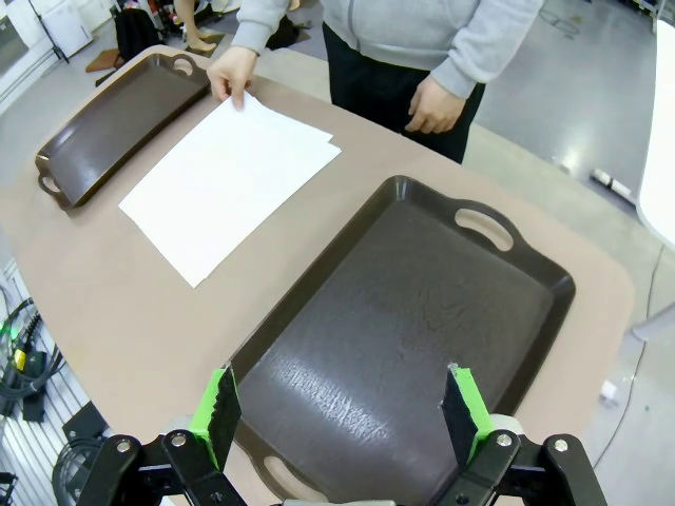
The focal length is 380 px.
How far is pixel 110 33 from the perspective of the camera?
112.46 inches

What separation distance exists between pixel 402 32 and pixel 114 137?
0.59 meters

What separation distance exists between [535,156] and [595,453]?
54.47 inches

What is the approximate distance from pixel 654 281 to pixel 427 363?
5.426 feet

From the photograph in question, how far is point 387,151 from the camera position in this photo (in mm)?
559

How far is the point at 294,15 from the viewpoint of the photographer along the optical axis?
240.9 centimetres

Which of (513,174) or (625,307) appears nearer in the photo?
(625,307)

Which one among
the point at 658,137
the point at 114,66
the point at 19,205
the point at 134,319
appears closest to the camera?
the point at 134,319

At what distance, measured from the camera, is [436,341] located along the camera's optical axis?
424 mm

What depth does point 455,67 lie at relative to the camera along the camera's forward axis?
1.703 ft

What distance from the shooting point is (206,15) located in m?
2.46

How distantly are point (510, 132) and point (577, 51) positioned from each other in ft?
4.25

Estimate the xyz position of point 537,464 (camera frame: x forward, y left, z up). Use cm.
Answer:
(8.3, -5.3, -5.4)

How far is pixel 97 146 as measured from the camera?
642mm

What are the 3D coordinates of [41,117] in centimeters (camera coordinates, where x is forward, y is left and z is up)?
(232.6, 253.0, 124.7)

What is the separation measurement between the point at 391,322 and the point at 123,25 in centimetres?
305.3

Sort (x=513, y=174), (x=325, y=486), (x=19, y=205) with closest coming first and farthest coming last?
(x=325, y=486)
(x=19, y=205)
(x=513, y=174)

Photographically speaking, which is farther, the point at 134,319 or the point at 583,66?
the point at 583,66

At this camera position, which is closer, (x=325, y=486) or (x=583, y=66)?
(x=325, y=486)

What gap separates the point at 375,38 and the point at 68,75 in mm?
3576

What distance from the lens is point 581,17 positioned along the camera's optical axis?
2.37m

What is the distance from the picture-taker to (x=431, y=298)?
44.7 centimetres

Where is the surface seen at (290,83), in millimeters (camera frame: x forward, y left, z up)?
(1969, 280, 1019)
